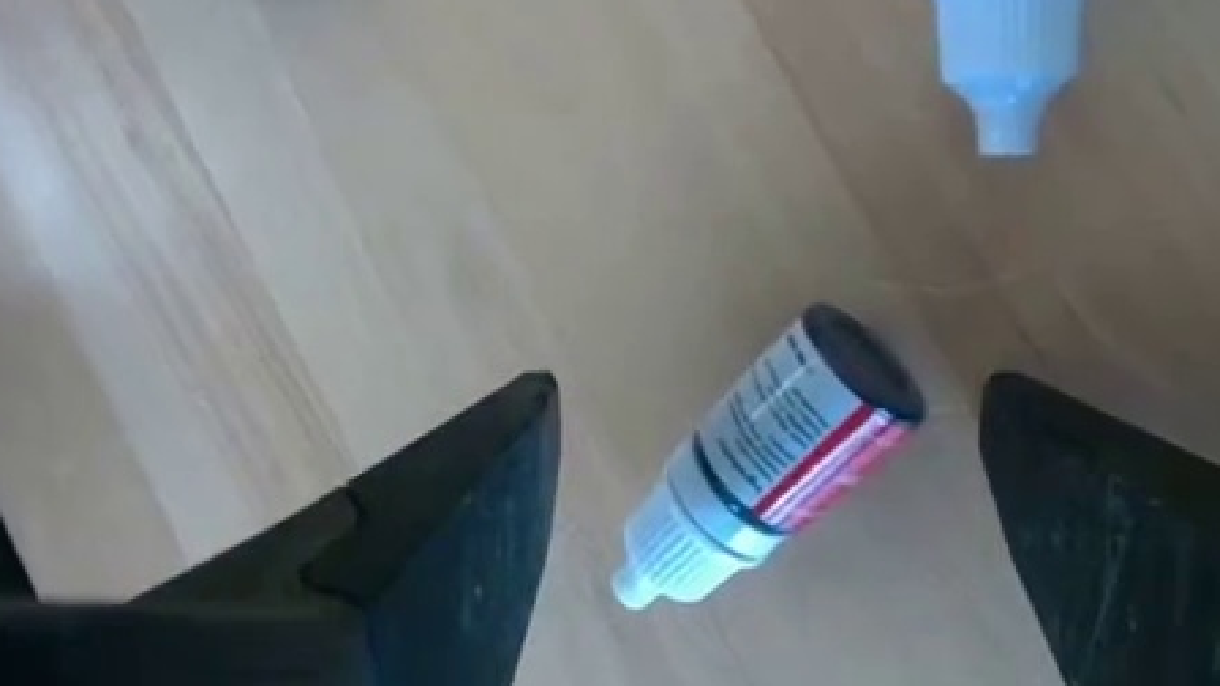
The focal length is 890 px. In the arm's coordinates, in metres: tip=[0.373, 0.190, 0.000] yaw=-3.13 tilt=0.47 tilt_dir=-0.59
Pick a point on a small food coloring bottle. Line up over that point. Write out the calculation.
Small food coloring bottle: pixel (772, 461)
Spot straight below the gripper: (795, 415)
Offset right in the image ≈ 0.000 m
Offset up in the image ≈ -0.003 m
Image right, in the arm's axes = (cos(yaw), sin(yaw)) = (cos(-3.13), sin(-3.13)) = (-1.000, -0.012)
Image up, in the arm's axes = (-sin(yaw), cos(yaw)) = (0.012, -1.000)
Move = offset right × image right + offset up × image up = 0.000 × (-1.000, -0.012) + (-0.003) × (0.012, -1.000) = (0.000, 0.003) m
New position = tip + move = (0.373, 0.190) + (0.000, 0.003) = (0.373, 0.193) m
Length of the move = √(0.000² + 0.003²) = 0.003 m
Lined up before the move (within 0.02 m)? 0.003 < 0.02, so yes
